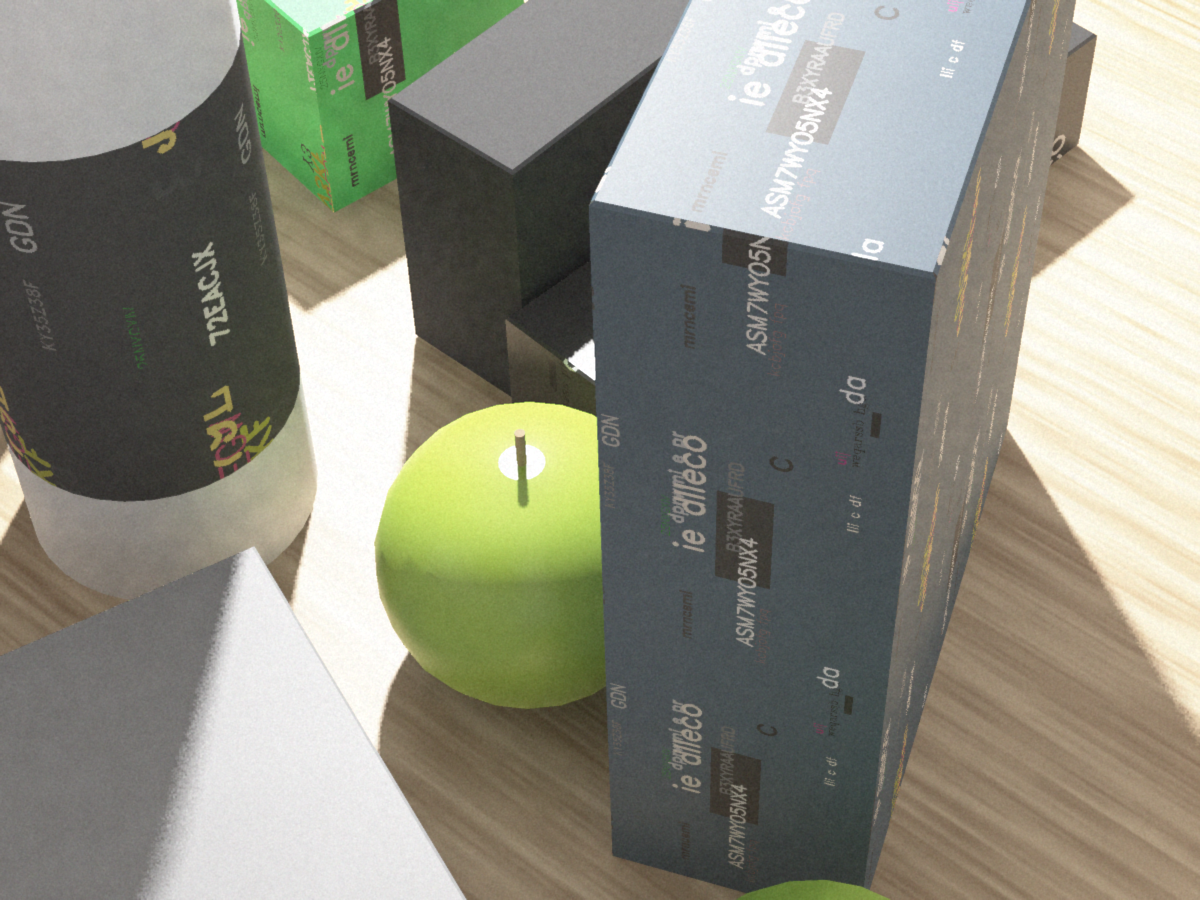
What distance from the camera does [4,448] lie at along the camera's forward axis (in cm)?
63.7

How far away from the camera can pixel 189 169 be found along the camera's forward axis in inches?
19.94

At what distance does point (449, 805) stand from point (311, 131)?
0.22 metres

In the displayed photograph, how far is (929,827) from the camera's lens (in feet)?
1.81

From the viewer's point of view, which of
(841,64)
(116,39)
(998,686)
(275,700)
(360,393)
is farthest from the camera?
(360,393)

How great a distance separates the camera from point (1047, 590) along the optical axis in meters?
0.60

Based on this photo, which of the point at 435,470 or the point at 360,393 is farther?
the point at 360,393

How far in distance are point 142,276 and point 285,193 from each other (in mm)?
187

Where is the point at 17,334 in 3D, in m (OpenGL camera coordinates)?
(-0.132, 0.026, -0.533)

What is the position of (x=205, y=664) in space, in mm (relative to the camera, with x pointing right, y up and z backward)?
(-87, -47, -521)

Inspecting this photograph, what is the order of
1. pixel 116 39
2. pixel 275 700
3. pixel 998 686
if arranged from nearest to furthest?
pixel 116 39 < pixel 275 700 < pixel 998 686

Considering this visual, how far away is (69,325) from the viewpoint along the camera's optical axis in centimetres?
52.6

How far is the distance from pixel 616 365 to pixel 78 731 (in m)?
0.16

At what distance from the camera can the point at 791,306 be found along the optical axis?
15.56 inches

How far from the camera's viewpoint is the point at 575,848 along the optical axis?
0.55m

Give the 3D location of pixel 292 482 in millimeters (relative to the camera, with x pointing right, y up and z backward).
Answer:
(-79, -8, -602)

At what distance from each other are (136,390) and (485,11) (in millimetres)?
196

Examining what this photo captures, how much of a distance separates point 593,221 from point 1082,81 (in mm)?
329

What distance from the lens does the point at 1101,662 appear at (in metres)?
0.58

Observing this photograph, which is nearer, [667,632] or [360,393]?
[667,632]

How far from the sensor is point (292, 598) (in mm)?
602

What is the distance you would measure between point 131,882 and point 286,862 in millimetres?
32
